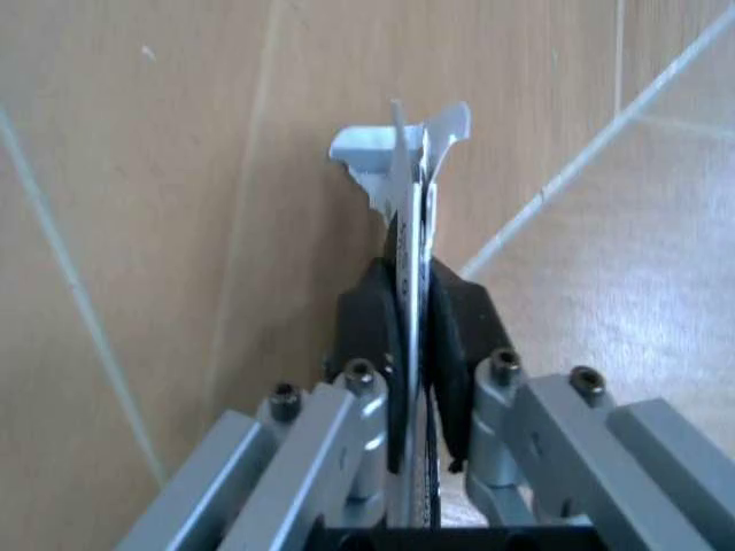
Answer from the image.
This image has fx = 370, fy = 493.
How far back from the lens is the surface at (598, 490) in centimetres? Leave out the unit. Answer: 6.2
If I drew a straight line from the surface at (598, 490) to the surface at (364, 176), how long would it be in centimetres? Leave out the unit. Answer: 11.6
I'd like the distance from the camera to the surface at (148, 369). (Unit: centimetres) Leave out the unit. Answer: 13.9
Camera-to-surface at (694, 189) range in centimetres? Leave out the unit. Answer: 15.7
Depth of the surface at (693, 491) from the viewer in centimetres? Leave out the unit. Answer: 6.3
Could you estimate how far the surface at (364, 176) is from the camera in centimetres? Leave out the unit. Answer: 15.4
Estimate how far from the lens the surface at (160, 237) is. (Unit: centimetres) Leave out the unit. Answer: 14.2
